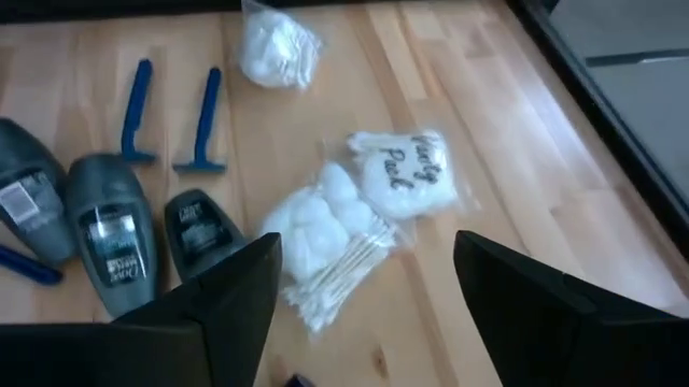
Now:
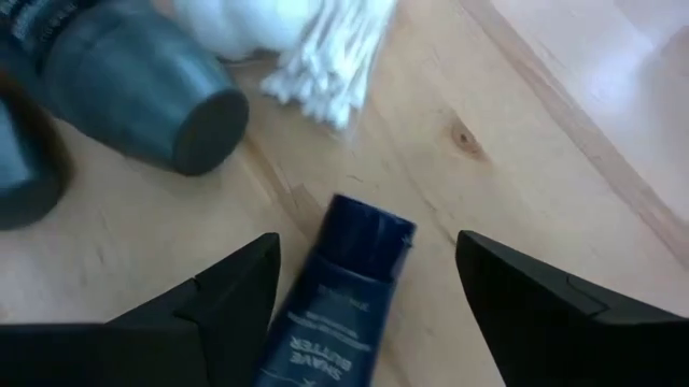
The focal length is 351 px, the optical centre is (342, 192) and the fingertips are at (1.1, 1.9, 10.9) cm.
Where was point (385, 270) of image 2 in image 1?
out of view
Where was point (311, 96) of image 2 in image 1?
[305, 309]
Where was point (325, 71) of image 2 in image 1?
[316, 301]
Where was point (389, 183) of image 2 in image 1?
[329, 374]
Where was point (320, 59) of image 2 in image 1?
[316, 294]
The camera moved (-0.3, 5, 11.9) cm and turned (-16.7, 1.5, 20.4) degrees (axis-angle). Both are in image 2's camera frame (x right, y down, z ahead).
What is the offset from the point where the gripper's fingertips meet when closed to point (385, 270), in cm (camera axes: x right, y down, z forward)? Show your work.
In image 1: out of view, so can't triangulate
Estimated depth: about 10.1 cm
Right of the camera = (x - centre x) * depth / focal length = (385 - 342) * 10.1 / 351 = 1.2 cm
Down from the camera = (y - centre y) * depth / focal length = (270 - 192) * 10.1 / 351 = 2.2 cm
From the fingertips = (right, down, depth) - fingertips = (1.2, 2.2, 10.1) - (1.1, 1.9, 10.9) = (0.1, 0.3, -0.8) cm
Would closing now pinch that exact spot? yes
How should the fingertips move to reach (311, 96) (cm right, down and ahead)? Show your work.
In image 1: (305, 309)
Lens distortion: small
Corrected for the turn = (305, 309) rotated by (16.7, -1.5, -20.4) degrees = (321, 211)
Shift in y = 211 - 96 = 115 px
Pixels from centre = 211 - 192 = 19 px
Depth = (focal length * move down - pixels from centre * move ahead) / shift = (351 * 5 - 19 * 11.9) / 115 = (1755 - 226.1) / 115 = 1528.9 / 115 = 13.3 cm
Right of the camera = (x - centre x) * depth / focal length = (311 - 342) * 13.3 / 351 = -1.2 cm
Down from the camera = (y - centre y) * depth / focal length = (96 - 192) * 13.3 / 351 = -3.6 cm
From the fingertips = (right, down, depth) - fingertips = (-1.2, -3.6, 13.3) - (1.1, 1.9, 10.9) = (-2.3, -5.5, 2.4) cm
Would closing now pinch that exact spot? no
